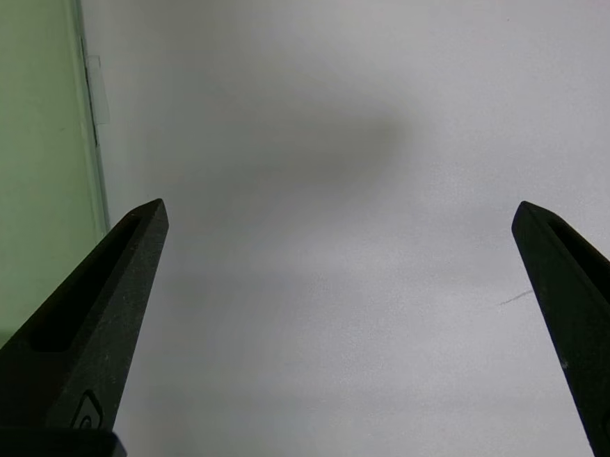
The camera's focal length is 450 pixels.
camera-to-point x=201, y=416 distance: 24.0 cm
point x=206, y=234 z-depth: 22.1 cm
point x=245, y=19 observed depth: 20.2 cm
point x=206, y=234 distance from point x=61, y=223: 7.4 cm
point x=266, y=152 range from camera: 21.2 cm
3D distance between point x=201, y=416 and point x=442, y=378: 12.9 cm
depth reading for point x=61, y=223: 22.3 cm
